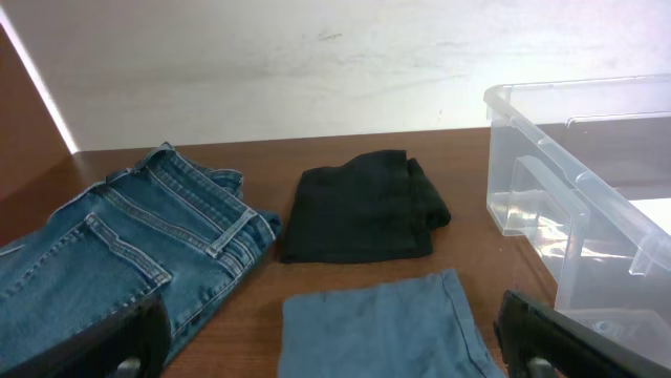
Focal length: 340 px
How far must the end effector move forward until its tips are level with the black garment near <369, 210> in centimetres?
around 27.3 cm
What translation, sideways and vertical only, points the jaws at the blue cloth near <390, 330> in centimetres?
3.8 cm right; 11.9 cm down
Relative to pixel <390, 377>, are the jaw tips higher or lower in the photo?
higher
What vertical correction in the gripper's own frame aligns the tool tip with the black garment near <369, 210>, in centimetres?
12.3 cm down
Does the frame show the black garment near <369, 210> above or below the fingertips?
above
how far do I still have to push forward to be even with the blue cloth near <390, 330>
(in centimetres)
around 9.9 cm
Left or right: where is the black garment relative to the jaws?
right
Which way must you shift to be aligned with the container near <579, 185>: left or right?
right
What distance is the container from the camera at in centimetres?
around 21.3 cm
